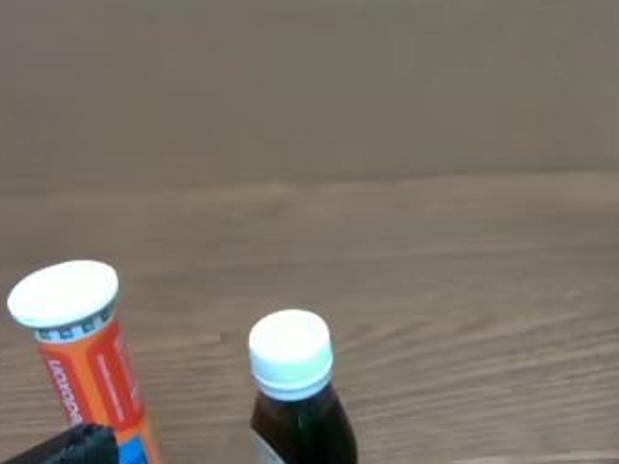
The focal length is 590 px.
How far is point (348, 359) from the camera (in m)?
0.371
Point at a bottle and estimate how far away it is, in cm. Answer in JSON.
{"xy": [304, 437], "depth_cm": 22.0}
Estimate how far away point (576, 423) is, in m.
0.324
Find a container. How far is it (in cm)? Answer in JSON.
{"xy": [60, 302], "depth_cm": 19.5}
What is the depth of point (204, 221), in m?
0.538
